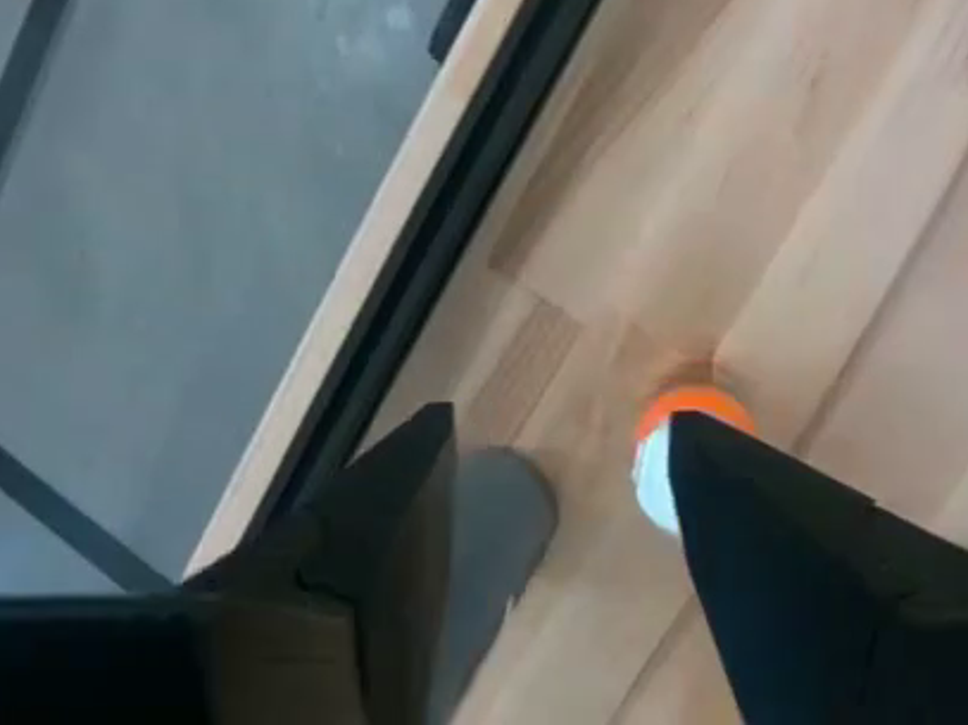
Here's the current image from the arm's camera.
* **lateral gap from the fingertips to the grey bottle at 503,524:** left by 0.8 cm
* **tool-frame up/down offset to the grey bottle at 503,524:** down by 9.1 cm
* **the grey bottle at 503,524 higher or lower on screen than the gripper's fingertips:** lower
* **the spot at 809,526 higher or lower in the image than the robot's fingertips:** lower
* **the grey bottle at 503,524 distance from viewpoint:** 24.1 cm
